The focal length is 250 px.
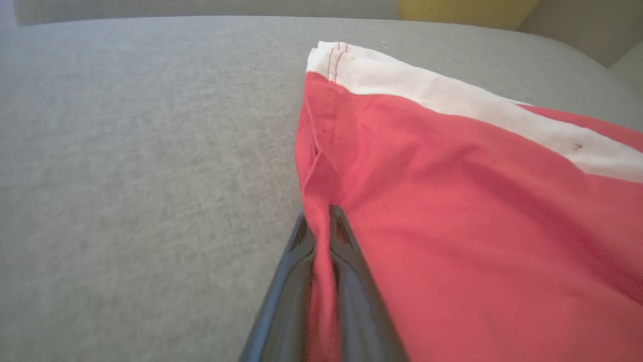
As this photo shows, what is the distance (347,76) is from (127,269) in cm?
13.2

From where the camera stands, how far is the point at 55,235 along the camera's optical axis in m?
0.078

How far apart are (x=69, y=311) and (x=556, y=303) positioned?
0.165 m

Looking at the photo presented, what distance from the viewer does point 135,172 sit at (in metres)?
0.095

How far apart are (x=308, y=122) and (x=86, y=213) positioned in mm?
92

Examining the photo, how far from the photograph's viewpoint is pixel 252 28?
0.174 m

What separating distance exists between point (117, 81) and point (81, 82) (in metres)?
0.016

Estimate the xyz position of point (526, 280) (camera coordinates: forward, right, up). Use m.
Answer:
(0.091, 0.078, -0.034)

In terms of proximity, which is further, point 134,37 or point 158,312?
point 134,37

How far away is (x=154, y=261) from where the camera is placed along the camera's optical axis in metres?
0.081

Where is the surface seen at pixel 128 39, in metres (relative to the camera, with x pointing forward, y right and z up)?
(0.140, -0.115, 0.091)

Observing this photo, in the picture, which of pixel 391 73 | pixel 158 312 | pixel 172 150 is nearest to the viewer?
pixel 158 312

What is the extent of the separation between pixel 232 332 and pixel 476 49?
0.310 metres

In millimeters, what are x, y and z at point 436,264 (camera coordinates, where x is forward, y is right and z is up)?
(90, 42, -27)

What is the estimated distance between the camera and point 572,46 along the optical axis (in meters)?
0.500

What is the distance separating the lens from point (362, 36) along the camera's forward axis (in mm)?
200

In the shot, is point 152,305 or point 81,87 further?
point 81,87

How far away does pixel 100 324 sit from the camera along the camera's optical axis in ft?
0.228

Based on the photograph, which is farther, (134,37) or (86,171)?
(134,37)

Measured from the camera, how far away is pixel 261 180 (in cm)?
10.5

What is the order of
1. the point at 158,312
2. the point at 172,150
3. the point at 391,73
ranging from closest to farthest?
the point at 158,312 < the point at 172,150 < the point at 391,73

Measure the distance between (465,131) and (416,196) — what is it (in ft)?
0.143

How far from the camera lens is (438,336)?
0.252 ft
